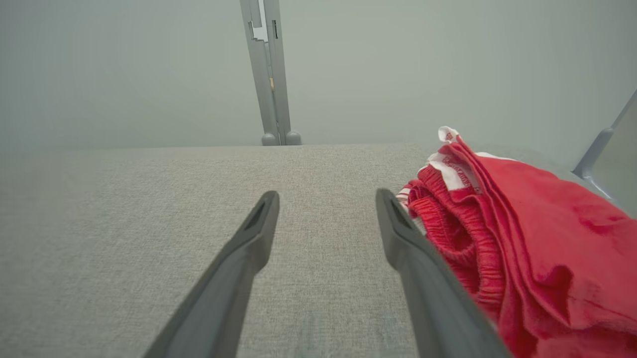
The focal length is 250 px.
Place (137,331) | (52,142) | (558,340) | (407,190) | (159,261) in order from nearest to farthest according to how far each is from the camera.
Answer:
(558,340) → (137,331) → (159,261) → (407,190) → (52,142)

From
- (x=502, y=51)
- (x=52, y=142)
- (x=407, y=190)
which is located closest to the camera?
(x=407, y=190)

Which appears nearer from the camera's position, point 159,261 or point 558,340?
point 558,340

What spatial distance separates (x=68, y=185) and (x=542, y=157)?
0.650 meters

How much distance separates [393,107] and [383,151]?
33.5cm

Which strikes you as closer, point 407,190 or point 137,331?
point 137,331

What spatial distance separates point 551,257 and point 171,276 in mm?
245

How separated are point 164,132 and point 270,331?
682 mm

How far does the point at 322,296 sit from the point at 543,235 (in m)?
0.139

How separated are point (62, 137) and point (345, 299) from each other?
915 millimetres

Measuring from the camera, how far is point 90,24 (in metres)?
0.510

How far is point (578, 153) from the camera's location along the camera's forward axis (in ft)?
2.446

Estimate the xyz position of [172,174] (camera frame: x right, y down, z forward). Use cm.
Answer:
(-18.2, -0.3, 30.5)

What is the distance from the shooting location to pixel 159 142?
0.685 metres

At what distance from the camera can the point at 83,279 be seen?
18.7 centimetres

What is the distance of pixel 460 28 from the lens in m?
0.543

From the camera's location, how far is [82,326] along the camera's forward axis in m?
0.159

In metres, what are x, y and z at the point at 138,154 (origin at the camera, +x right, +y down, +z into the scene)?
(-0.272, -0.035, 0.367)

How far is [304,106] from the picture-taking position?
645 millimetres

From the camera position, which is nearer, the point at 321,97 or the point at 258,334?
the point at 258,334

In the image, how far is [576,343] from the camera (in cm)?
12.4

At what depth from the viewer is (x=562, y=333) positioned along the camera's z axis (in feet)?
0.390

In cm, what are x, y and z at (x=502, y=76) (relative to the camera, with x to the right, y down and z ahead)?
(46.6, -25.5, 60.7)
